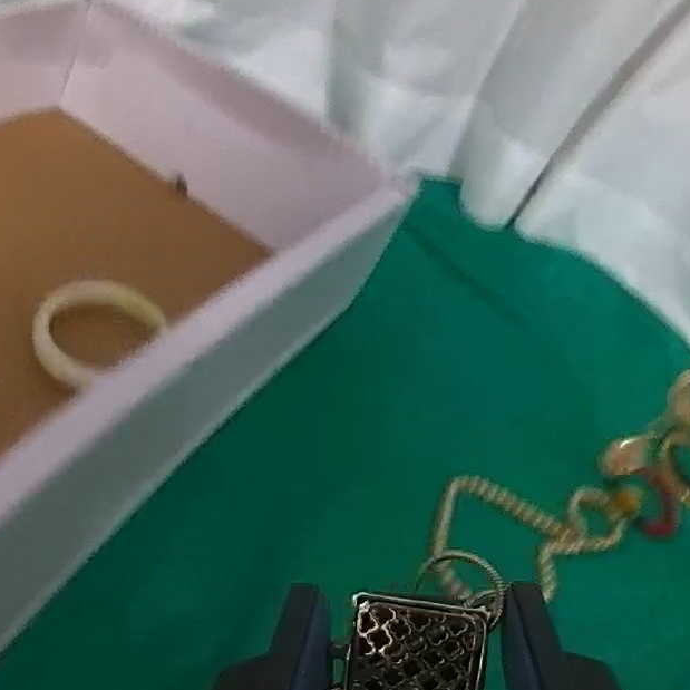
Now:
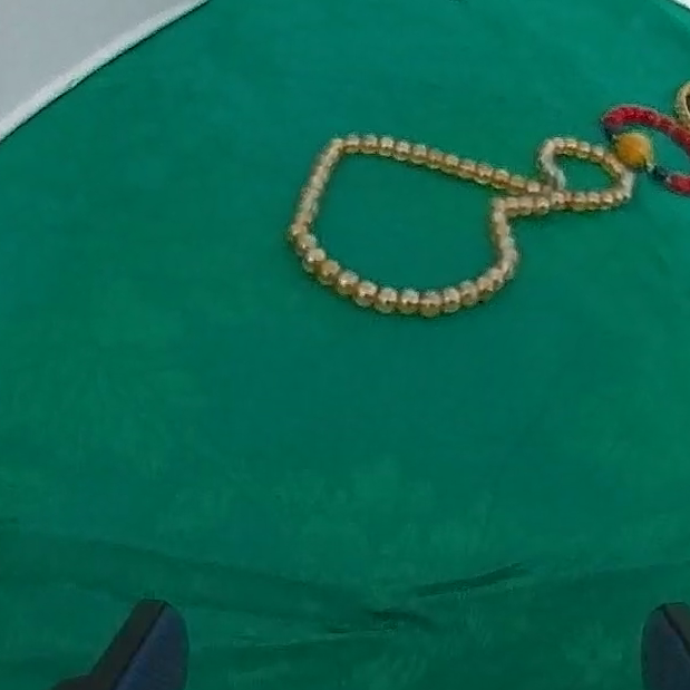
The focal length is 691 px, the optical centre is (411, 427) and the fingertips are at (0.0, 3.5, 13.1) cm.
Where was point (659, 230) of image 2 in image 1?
[634, 566]
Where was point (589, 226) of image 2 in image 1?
[592, 562]
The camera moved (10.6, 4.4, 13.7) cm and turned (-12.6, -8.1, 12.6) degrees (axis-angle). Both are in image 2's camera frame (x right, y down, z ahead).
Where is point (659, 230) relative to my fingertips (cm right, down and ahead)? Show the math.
In image 1: (634, 566)
Lens distortion: too large to triangulate
Estimated depth ≈ 27.6 cm
Right of the camera ≈ 10.7 cm
Down from the camera ≈ -8.5 cm
Offset = (right, down, depth) − fingertips = (10.7, -8.5, 27.6) − (0.0, 3.5, 13.1) = (10.7, -12.0, 14.5) cm
Between the fingers? no
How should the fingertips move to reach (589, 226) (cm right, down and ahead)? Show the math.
In image 1: (592, 562)
Lens distortion: too large to triangulate
Estimated depth ≈ 26.5 cm
Right of the camera ≈ 7.2 cm
Down from the camera ≈ -8.2 cm
Offset = (right, down, depth) − fingertips = (7.2, -8.2, 26.5) − (0.0, 3.5, 13.1) = (7.2, -11.7, 13.4) cm
Between the fingers? no
